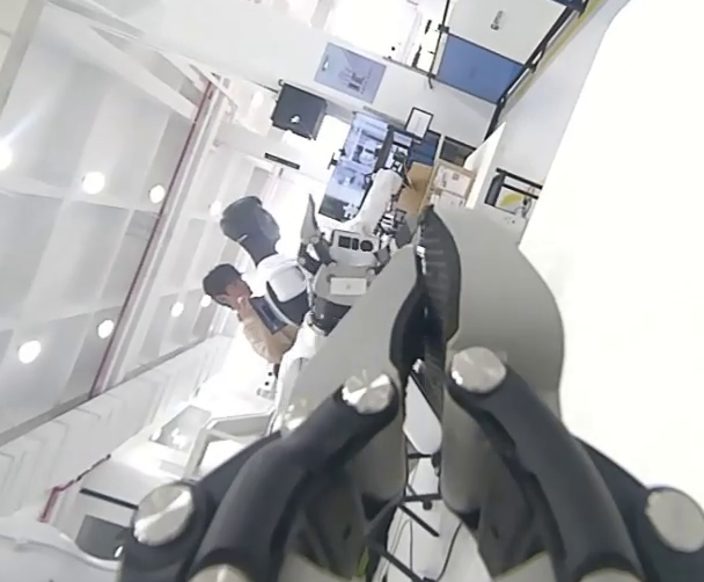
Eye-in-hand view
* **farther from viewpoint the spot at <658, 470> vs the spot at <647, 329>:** the spot at <647, 329>
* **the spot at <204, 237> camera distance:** 7197 millimetres
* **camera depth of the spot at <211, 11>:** 5081 millimetres
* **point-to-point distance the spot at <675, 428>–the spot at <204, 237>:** 7249 millimetres
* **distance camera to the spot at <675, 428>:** 279 millimetres
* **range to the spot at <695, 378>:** 276 millimetres
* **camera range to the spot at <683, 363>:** 291 millimetres
